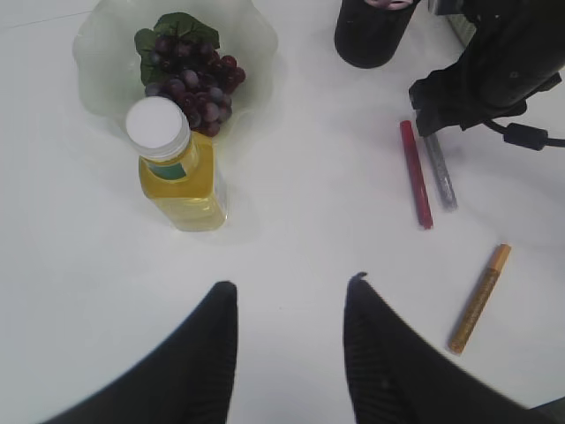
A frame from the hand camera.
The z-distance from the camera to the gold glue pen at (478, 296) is 45 cm.
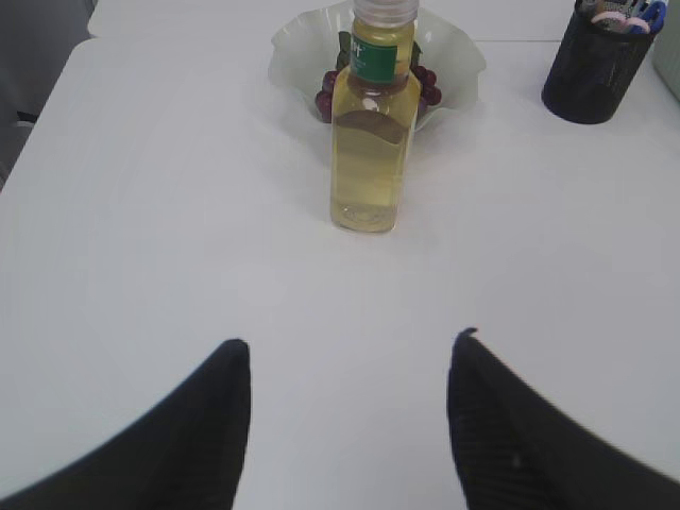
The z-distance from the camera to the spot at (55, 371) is 37 cm.
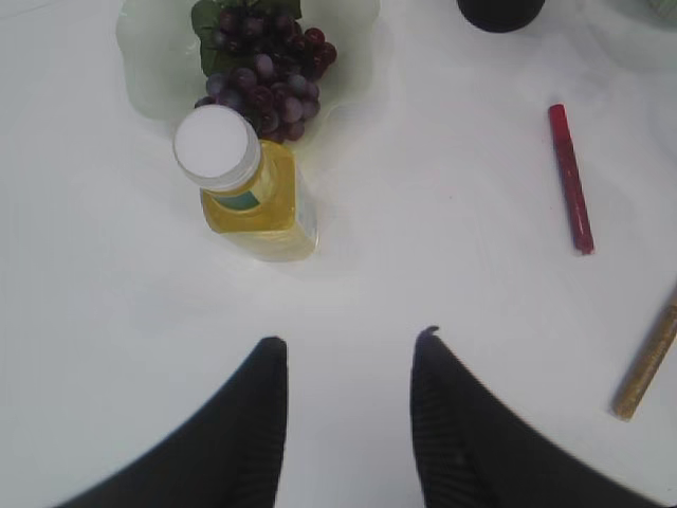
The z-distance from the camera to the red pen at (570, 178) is 43 cm.
